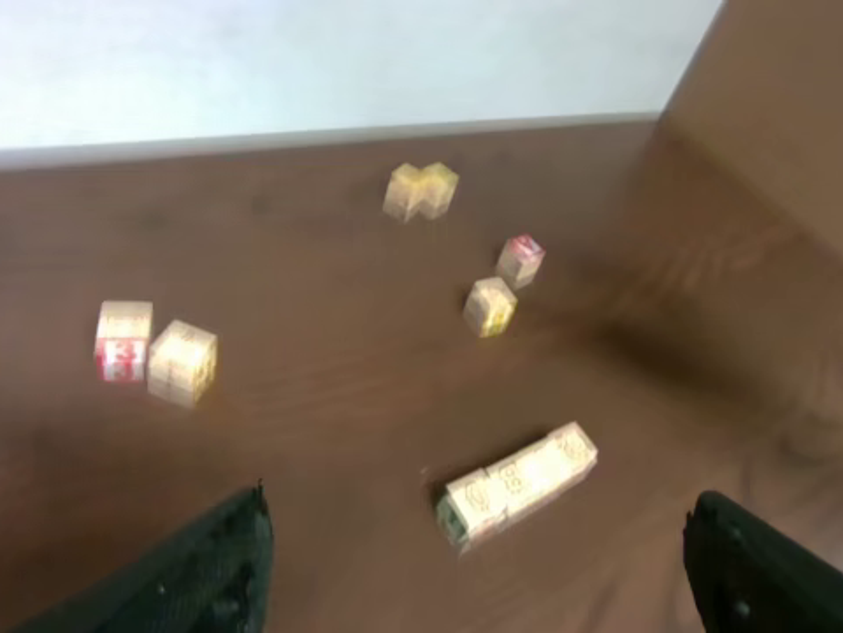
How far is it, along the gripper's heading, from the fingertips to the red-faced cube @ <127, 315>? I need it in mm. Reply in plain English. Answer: The approach-axis offset between the TCP and the red-faced cube @ <127, 315> is 261 mm.
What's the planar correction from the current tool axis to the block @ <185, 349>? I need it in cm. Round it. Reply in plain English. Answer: Aligning the claw with the block @ <185, 349> in gripper coordinates takes 19 cm to the left and 11 cm down.
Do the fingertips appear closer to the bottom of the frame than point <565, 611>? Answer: No.
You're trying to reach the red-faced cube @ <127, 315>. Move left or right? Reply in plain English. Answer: Relative to the end effector, the red-faced cube @ <127, 315> falls on the left.
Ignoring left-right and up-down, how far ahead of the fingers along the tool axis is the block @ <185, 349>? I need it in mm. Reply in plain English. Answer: The axial distance from the jaws to the block @ <185, 349> is 250 mm.
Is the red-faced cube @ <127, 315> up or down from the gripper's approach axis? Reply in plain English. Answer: In the tool frame, the vertical direction toward the red-faced cube @ <127, 315> is down.
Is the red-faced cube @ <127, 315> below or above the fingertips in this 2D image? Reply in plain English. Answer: The red-faced cube @ <127, 315> appears above the fingertips in the 2D image.
